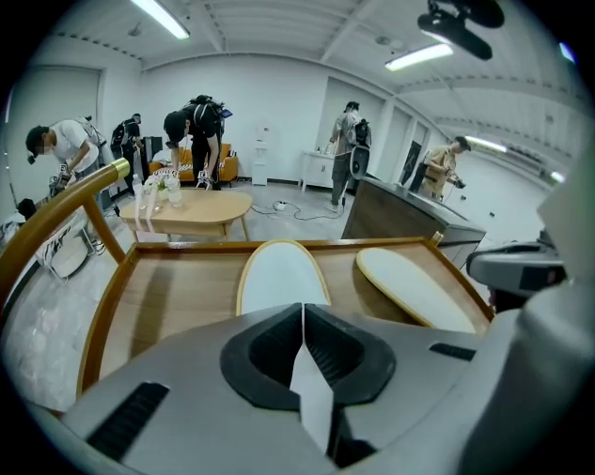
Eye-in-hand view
[request] How far apart are the dark counter at pixel (400,209) and the low oval table at pixel (189,209) in real space, point to point?
[reply] ~40.9 in
[request] which is nearer, the dark counter at pixel (400,209) or the surface at (359,132)
[reply] the dark counter at pixel (400,209)
[request] Based on this photo, what's the distance between the surface at (235,182) and the surface at (359,132)?
[reply] ~91.3 in
[request] Based on this photo, what's the distance between the surface at (377,118) and the surface at (383,237)?
[reply] ~146.9 in
[request] Depth reading at the surface at (418,238)?
[reply] ~12.2 in
[request] Give me the range from the camera to the low oval table at pixel (189,209).
[reply] ~28.0 in
[request] Taking depth into account, what's the distance between the surface at (251,274) and the surface at (250,135)?
[reply] ~122.1 in
[request] What distance separates the surface at (251,274) from the camera?
[reply] ~6.0 in
